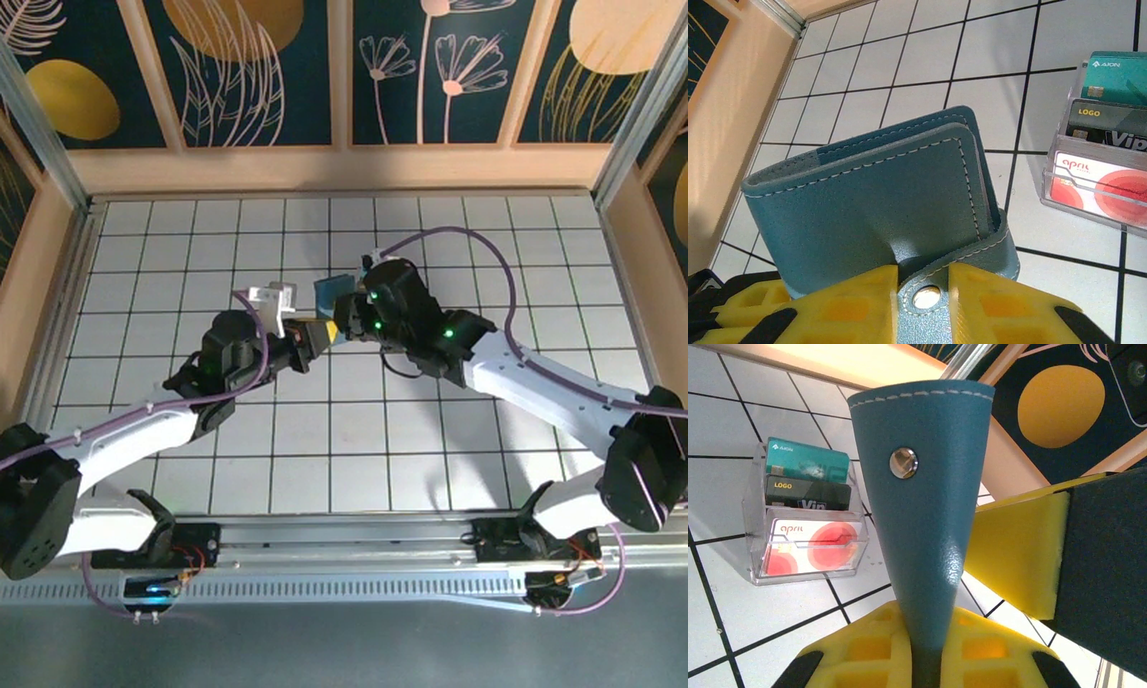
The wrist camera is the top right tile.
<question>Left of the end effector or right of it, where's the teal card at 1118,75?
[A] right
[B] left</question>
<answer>A</answer>
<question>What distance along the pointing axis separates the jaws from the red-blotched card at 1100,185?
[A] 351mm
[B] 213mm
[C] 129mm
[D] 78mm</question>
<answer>C</answer>
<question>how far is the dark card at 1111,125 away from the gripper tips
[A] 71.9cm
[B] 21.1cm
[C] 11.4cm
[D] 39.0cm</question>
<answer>B</answer>
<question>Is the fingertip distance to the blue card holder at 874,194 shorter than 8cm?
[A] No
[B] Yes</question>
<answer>B</answer>
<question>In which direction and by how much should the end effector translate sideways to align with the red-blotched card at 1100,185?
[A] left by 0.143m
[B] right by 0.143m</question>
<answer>B</answer>
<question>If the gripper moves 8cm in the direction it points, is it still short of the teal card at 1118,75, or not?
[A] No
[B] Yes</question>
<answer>B</answer>
